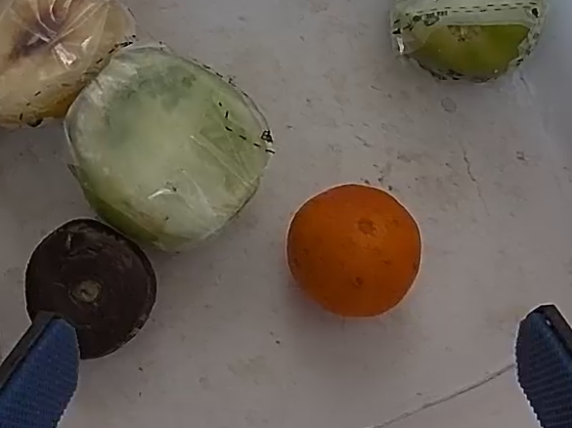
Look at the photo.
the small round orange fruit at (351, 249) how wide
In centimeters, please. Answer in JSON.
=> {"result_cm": 4.2}
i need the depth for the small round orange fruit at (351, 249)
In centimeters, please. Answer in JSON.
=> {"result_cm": 17.4}
